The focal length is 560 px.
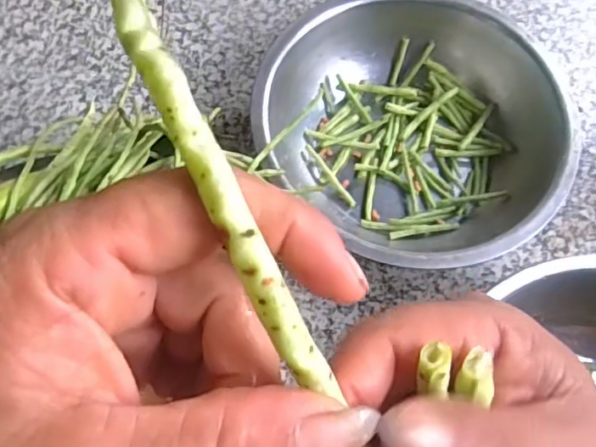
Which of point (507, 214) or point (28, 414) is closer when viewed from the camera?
point (28, 414)

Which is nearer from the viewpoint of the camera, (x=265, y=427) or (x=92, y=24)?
(x=265, y=427)

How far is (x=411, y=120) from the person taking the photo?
0.718m

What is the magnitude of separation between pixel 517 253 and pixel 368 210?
0.188m

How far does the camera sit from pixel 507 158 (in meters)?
0.703

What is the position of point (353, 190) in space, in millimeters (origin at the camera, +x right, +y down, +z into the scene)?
(69, -41, 694)

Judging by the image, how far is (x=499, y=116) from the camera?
72.0cm

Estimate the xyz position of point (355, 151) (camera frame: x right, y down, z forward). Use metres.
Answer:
(0.073, -0.091, 0.709)

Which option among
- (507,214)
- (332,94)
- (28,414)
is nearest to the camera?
(28,414)

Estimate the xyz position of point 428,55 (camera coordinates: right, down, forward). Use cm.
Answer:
(17.1, -21.9, 73.3)

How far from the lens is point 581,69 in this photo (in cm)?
77.3

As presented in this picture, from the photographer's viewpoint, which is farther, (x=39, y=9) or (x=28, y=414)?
(x=39, y=9)

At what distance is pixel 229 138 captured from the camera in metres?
0.718

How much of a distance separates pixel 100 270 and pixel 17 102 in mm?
731

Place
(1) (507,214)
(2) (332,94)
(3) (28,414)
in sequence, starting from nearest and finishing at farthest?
(3) (28,414)
(1) (507,214)
(2) (332,94)

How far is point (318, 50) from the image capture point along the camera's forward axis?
69.6 centimetres

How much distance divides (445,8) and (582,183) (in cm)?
28.2

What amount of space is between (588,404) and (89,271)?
0.132 metres

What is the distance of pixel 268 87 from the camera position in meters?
0.647

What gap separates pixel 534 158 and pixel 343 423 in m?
0.624

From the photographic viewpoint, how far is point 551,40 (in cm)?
78.9

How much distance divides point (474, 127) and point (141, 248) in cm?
65.9

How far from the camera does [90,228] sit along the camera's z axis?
11.4cm
